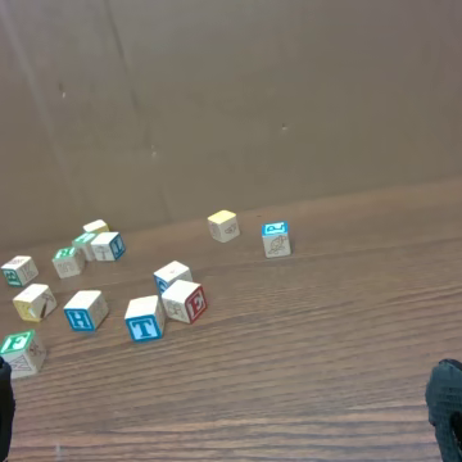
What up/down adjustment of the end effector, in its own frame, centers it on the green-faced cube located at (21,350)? down by 19.1 cm
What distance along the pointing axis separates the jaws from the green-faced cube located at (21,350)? 22.9 cm
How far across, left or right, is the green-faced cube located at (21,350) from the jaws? left by 19.5 cm
